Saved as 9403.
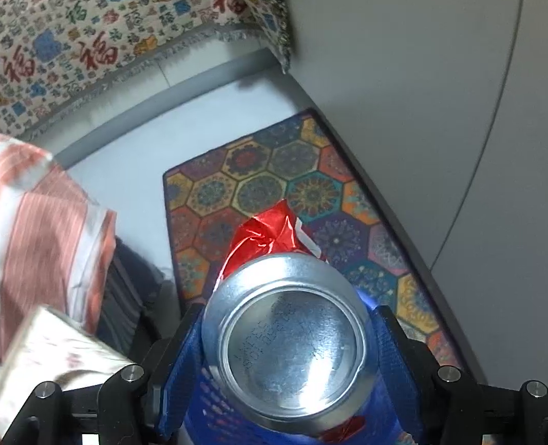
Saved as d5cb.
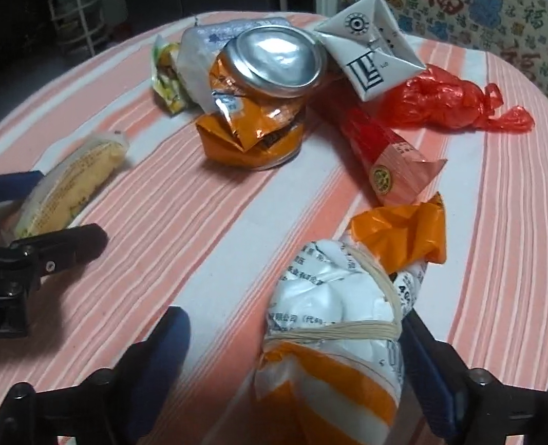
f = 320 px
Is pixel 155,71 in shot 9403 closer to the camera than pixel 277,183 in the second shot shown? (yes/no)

No.

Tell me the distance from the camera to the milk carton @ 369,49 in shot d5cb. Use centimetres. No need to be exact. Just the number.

13

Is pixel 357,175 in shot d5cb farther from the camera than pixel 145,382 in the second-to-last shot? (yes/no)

Yes.

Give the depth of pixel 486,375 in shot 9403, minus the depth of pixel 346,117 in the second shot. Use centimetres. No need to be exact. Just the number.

20

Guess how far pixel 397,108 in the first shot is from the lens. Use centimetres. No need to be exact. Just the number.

36

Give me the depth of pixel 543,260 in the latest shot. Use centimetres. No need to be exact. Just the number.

12

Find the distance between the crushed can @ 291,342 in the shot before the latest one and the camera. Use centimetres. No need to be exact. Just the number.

10

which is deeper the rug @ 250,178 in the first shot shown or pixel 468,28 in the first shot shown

rug @ 250,178 in the first shot shown

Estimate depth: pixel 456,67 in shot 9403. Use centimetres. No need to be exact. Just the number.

22

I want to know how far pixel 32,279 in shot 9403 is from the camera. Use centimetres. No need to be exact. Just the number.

22

